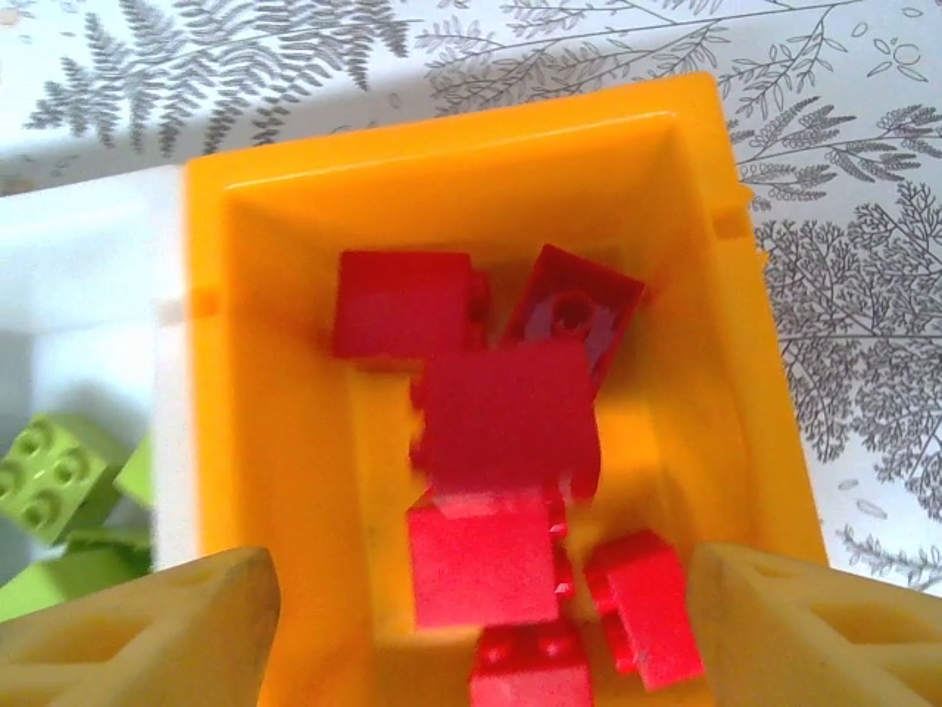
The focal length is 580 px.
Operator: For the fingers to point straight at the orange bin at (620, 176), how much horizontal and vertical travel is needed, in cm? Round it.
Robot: 3cm to the right; 5cm up.
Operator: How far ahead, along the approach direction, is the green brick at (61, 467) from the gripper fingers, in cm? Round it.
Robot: Roughly 8cm.
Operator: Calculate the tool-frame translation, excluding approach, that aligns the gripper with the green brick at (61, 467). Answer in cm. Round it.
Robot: 13cm to the left; 4cm down.
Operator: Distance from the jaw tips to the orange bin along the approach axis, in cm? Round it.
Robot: Roughly 7cm.
